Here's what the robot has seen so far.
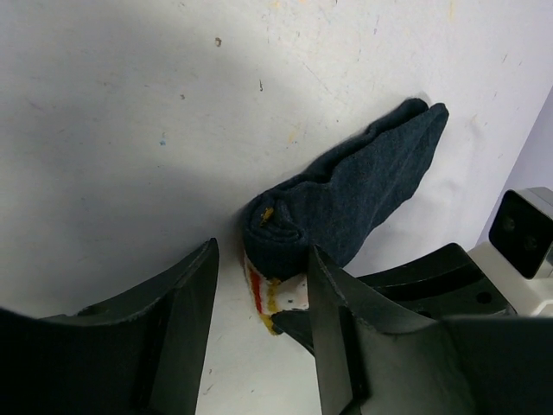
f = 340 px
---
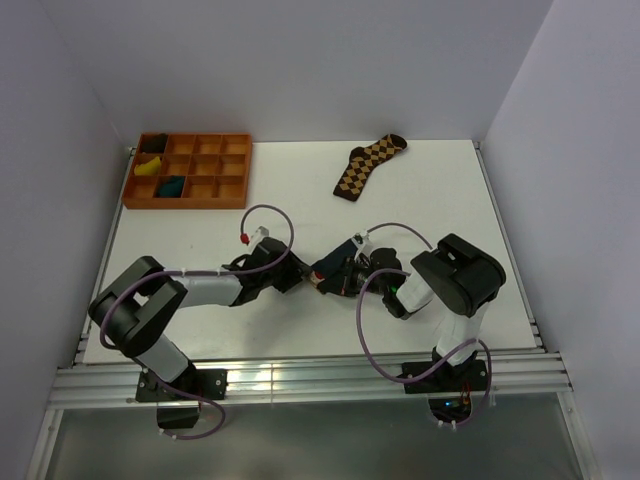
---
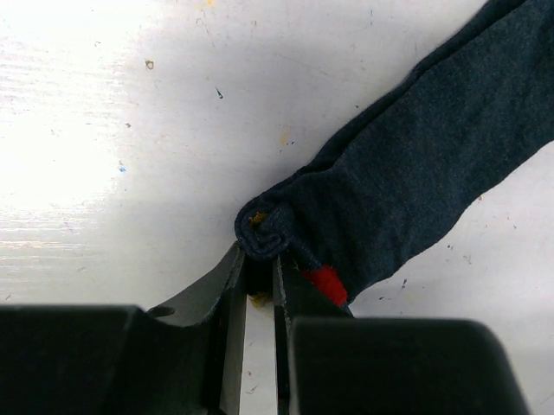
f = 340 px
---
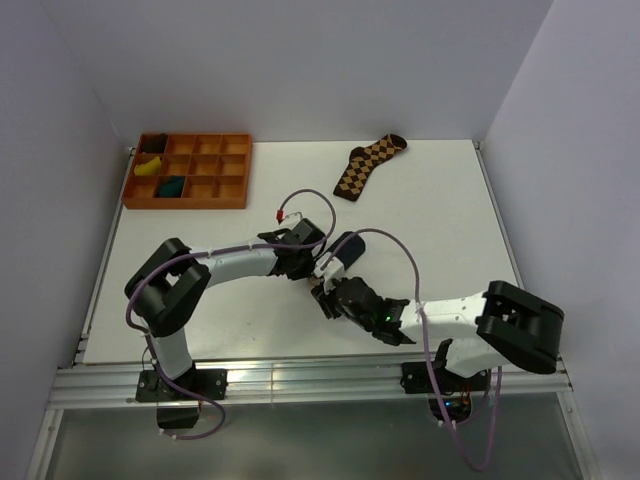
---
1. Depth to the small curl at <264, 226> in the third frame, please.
14.4 cm.
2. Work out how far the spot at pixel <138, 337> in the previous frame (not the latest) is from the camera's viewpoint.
4.0 cm.
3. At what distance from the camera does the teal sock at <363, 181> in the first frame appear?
19.5 cm.
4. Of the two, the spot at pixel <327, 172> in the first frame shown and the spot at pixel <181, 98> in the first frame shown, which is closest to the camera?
The spot at pixel <181, 98> in the first frame shown.
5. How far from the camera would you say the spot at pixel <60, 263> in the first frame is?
10.9 cm.
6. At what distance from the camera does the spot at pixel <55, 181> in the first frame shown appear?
9.9 cm.
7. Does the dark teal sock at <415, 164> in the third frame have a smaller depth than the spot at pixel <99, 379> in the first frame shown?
No.
